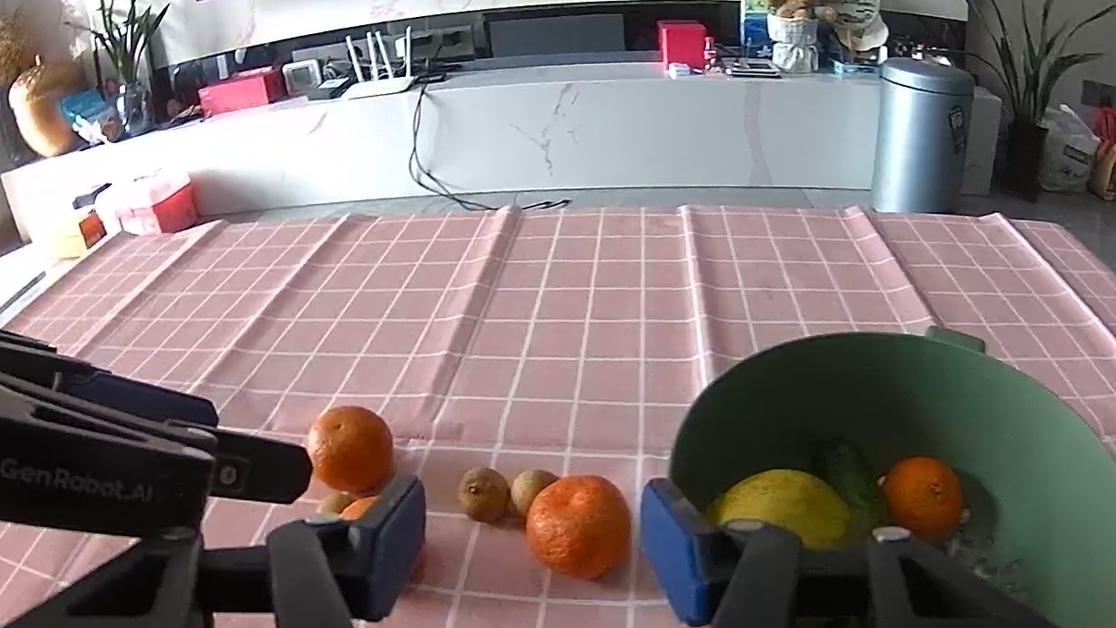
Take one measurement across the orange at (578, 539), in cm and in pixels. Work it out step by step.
Actual size ≈ 4.5 cm
Edge pixels: (578, 475), (578, 579)
Apparent size = 579 - 475 = 104 px
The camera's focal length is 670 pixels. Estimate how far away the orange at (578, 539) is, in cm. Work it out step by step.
Distance = focal length · actual size / apparent size = 670 · 4.5 / 104 = 29.0 cm
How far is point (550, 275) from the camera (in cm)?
52.6
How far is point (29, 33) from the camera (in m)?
1.794
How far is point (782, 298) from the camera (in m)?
0.469
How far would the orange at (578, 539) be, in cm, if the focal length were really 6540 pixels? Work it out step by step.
Distance = focal length · actual size / apparent size = 6540 · 4.5 / 104 = 283.0 cm
